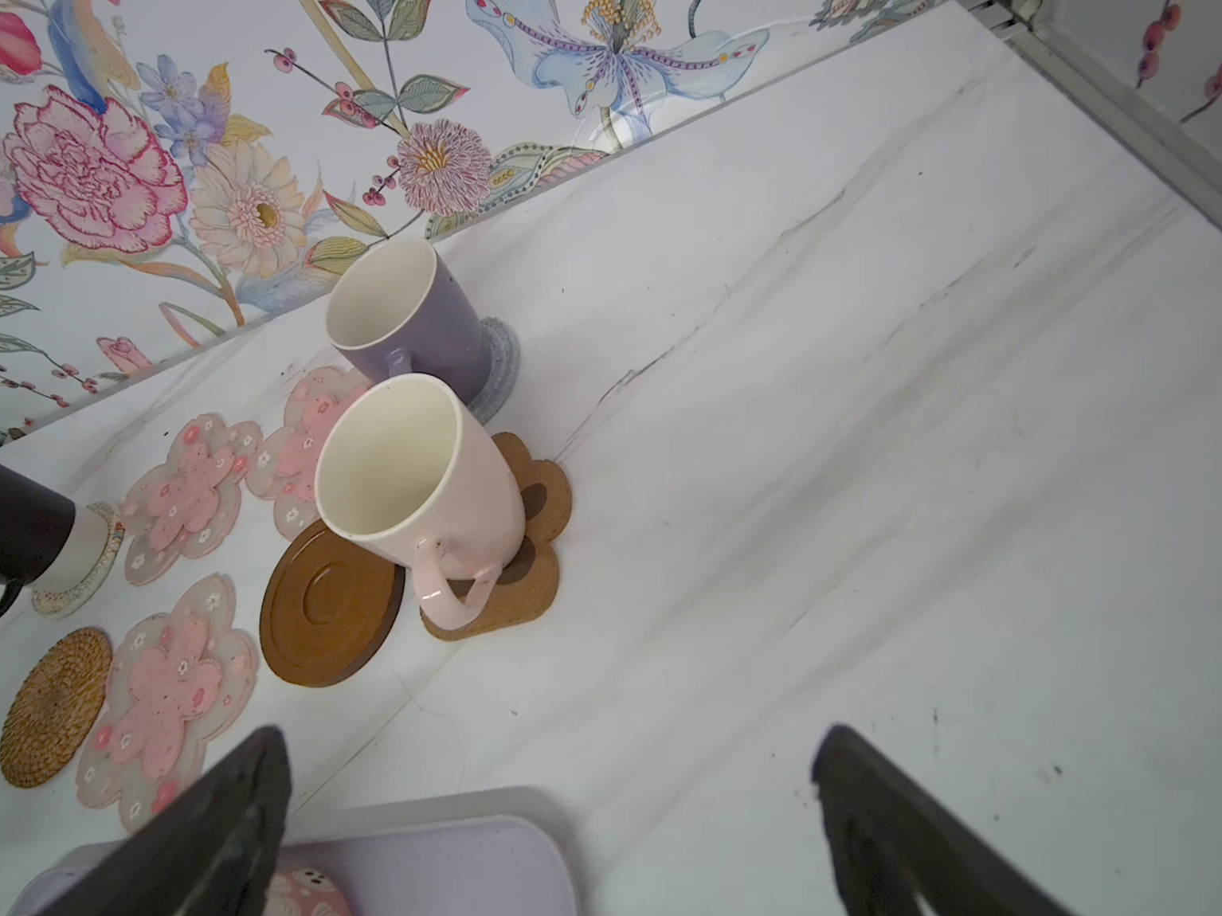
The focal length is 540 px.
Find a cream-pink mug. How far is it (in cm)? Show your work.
Position in the image: (388, 486)
Opposite edges: (343, 415), (506, 565)
Size in pixels = √((506 - 343)² + (565 - 415)²) = 222 px
Actual size ≈ 11.2 cm
Distance = focal length × actual size / size in pixels = 540 × 11.2 / 222 = 27.2 cm
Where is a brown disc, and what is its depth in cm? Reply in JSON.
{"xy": [59, 698], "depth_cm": 41.7}
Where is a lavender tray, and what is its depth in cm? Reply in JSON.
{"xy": [463, 887], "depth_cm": 25.2}
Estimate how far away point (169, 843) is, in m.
0.067
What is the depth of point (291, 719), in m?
0.333
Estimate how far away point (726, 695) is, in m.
0.248
